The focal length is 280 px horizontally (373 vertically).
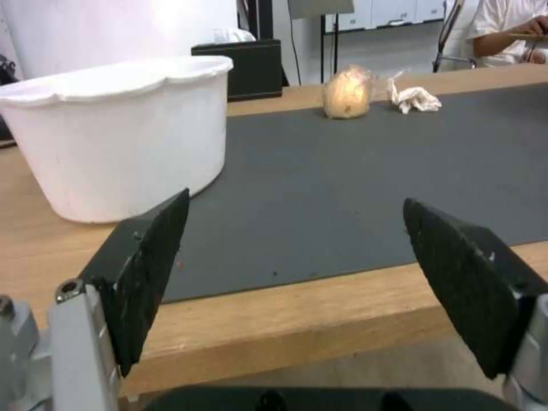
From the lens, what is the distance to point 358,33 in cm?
283.9

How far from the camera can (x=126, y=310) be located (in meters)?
0.079

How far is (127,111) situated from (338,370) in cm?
102.7

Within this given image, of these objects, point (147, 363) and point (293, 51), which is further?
point (293, 51)

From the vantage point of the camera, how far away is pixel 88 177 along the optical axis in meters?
0.231

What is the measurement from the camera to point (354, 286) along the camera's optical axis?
0.184m

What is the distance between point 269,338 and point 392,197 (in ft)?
0.545

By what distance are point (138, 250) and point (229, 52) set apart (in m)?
0.590

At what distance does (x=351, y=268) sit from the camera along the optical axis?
19.5 centimetres

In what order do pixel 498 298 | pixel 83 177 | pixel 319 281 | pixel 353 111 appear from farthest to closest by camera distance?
pixel 353 111 > pixel 83 177 > pixel 319 281 > pixel 498 298

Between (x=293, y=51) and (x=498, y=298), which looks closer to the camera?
(x=498, y=298)

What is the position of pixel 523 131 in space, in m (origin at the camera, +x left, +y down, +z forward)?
(-0.342, -0.076, 0.375)

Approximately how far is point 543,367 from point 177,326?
0.541 feet

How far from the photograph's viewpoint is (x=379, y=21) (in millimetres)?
2691

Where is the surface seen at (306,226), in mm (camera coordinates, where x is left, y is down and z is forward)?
(-28, 13, 237)

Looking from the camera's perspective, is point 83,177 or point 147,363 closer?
point 147,363

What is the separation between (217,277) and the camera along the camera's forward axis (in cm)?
19.6

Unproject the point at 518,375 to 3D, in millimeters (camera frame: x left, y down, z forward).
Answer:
(-64, 33, 71)

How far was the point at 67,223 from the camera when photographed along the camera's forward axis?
26.9 cm

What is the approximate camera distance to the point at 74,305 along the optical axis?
0.068m

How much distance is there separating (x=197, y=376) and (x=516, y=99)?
64.1 centimetres

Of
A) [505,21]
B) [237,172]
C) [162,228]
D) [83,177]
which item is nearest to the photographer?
[162,228]

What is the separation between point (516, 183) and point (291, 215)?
22.4 cm
